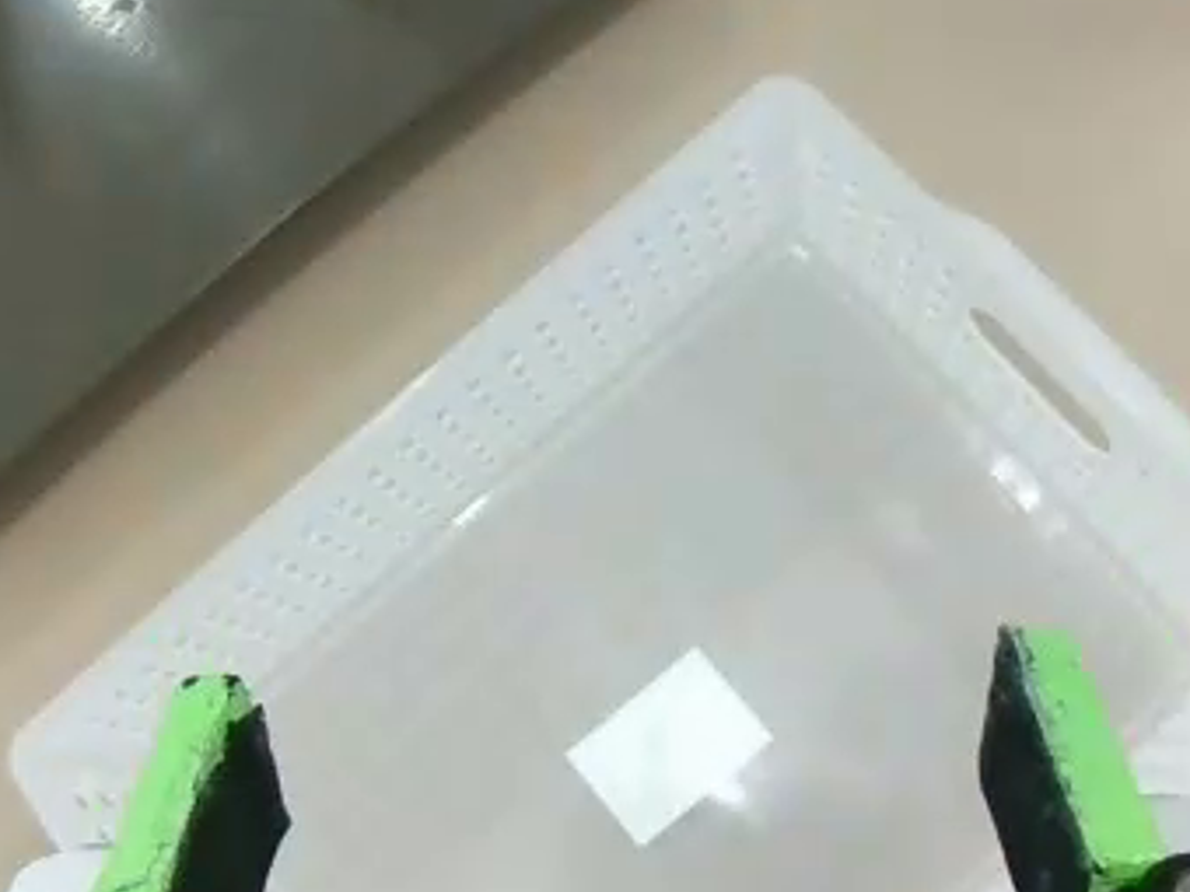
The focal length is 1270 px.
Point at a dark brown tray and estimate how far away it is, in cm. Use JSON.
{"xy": [50, 92], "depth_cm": 46.2}
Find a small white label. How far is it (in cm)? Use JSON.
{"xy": [670, 750], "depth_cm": 36.4}
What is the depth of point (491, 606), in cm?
38.4
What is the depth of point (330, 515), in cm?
34.4
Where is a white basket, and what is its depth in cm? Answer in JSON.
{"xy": [740, 459], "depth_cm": 38.4}
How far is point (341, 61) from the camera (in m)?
0.442
